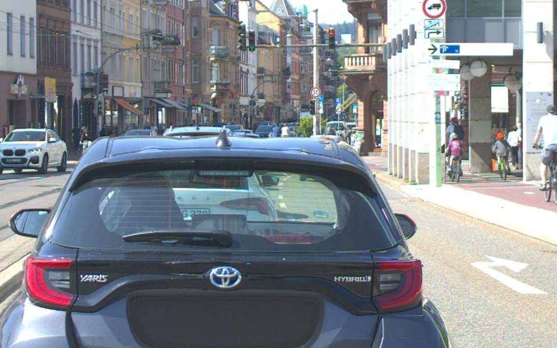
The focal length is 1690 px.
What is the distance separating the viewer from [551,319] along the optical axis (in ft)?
46.1

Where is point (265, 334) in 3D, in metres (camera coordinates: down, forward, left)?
(0.56, 5.94, 0.04)

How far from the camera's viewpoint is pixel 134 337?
5896 millimetres

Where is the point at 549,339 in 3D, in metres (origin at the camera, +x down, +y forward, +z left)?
(1.21, 12.58, -2.00)

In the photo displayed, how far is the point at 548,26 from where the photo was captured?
44925mm

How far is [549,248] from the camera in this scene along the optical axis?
22.1 metres

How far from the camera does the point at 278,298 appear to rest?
5966mm

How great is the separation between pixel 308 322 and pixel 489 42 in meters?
35.9

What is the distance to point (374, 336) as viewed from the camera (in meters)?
6.00

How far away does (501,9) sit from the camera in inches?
1618

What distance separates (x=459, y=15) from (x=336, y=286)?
3549 cm

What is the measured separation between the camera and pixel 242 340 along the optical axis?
5.94 metres

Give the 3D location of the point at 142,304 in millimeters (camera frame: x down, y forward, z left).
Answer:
(461, 5978, 481)

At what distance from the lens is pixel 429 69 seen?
4785 centimetres

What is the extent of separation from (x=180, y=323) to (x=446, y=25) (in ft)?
118
